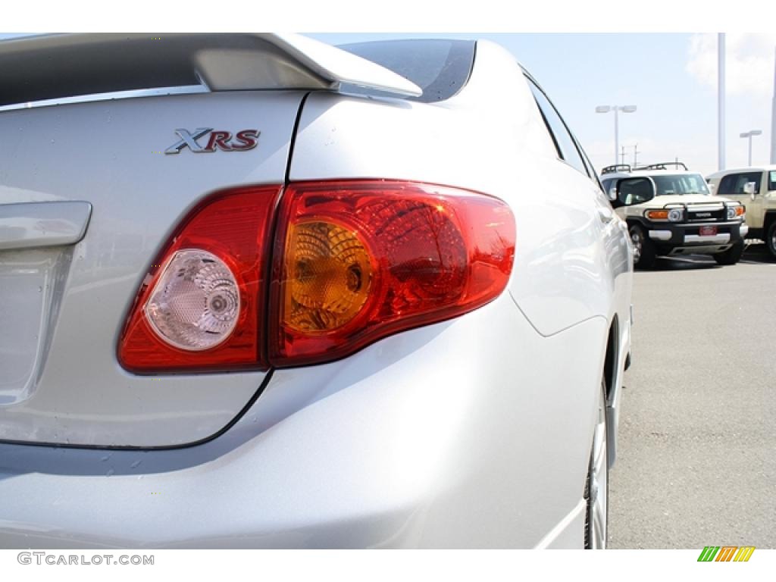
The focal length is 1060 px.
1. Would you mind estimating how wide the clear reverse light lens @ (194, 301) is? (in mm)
116 mm
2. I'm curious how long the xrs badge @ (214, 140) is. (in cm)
Maybe 10.9 cm.
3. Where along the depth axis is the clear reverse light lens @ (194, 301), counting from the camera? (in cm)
123.8 cm.
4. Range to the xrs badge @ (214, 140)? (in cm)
Estimated at 123.1 cm.
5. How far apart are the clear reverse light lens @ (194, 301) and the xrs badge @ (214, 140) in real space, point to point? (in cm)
Just about 18.8 cm.
